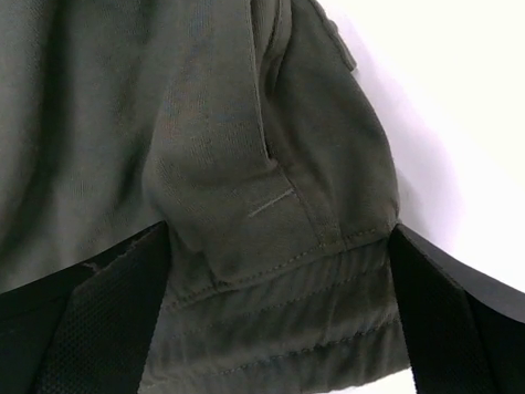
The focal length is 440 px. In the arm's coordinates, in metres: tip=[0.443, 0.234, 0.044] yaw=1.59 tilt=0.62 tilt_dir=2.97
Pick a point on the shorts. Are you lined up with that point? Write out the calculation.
Shorts: pixel (265, 324)
Going straight down, the gripper lands at: (280, 232)
Offset right in the image ≈ -0.006 m
Offset up in the image ≈ -0.023 m
Image right, in the arm's axes = (cos(yaw), sin(yaw)) = (cos(1.59), sin(1.59)) = (-0.019, 1.000)
Image up, in the arm's axes = (-sin(yaw), cos(yaw)) = (-1.000, -0.019)
Move = offset right × image right + offset up × image up = -0.006 × (-0.019, 1.000) + (-0.023) × (-1.000, -0.019) = (0.023, -0.006) m
Target = tip + move = (0.443, 0.234) + (0.023, -0.006) = (0.466, 0.228) m
Distance to move = √(0.023² + (-0.006)²) = 0.024 m
Lined up (within 0.02 m)? 0.024 ≥ 0.02, so no
